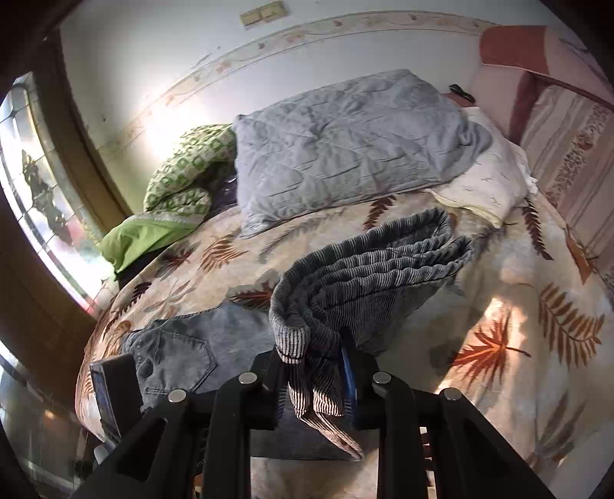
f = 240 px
Please tell me whether the spot at (268, 378) or the spot at (296, 383) is farther from the camera. -> the spot at (296, 383)
Point to a grey quilted pillow. -> (345, 146)
